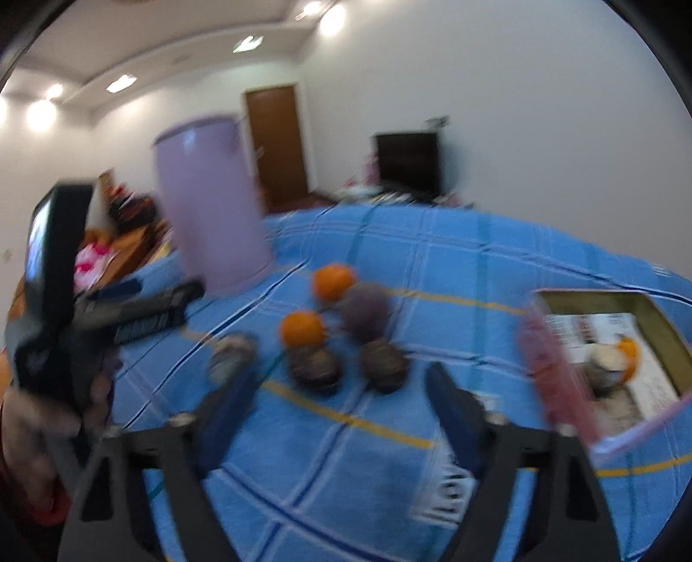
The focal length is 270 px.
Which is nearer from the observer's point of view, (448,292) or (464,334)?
(464,334)

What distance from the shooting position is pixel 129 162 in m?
2.852

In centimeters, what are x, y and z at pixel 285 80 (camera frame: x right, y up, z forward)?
(-86.2, 355.1, 323.4)

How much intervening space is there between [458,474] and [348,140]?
124.94 inches

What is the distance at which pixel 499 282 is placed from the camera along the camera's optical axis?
0.249 metres

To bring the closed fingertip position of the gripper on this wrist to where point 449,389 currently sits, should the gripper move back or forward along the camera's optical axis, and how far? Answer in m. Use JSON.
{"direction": "back", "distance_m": 0.042}

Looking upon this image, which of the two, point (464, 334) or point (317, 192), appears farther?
point (317, 192)

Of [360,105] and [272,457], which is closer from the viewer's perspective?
[272,457]

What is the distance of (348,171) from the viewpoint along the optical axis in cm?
295.5

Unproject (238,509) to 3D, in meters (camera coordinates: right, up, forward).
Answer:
(-0.057, -0.123, 0.109)

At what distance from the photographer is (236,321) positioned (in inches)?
10.28

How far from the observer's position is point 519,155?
3.244ft

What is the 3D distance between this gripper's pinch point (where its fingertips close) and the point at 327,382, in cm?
4.8

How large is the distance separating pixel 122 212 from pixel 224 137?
3.761 m

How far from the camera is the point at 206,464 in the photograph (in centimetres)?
6.0

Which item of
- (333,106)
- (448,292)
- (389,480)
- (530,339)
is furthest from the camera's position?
(333,106)

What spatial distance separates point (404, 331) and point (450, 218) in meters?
0.173

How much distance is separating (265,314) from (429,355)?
6.51 inches

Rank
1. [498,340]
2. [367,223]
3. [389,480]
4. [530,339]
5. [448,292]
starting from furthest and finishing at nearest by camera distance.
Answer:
[367,223]
[448,292]
[498,340]
[530,339]
[389,480]

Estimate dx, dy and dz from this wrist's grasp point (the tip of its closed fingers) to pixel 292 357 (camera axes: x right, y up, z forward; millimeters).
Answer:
(-33, -7, 53)

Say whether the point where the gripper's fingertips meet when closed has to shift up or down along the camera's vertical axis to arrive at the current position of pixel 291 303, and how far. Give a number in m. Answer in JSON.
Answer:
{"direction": "up", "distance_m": 0.029}

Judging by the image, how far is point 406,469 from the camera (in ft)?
0.412

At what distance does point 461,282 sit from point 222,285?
28.1 centimetres

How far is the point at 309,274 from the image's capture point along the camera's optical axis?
333mm

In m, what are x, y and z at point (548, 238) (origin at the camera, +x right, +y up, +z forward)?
(0.256, 0.070, 0.242)

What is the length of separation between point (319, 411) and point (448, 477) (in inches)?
3.78

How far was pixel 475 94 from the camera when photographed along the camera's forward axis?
1.034 meters
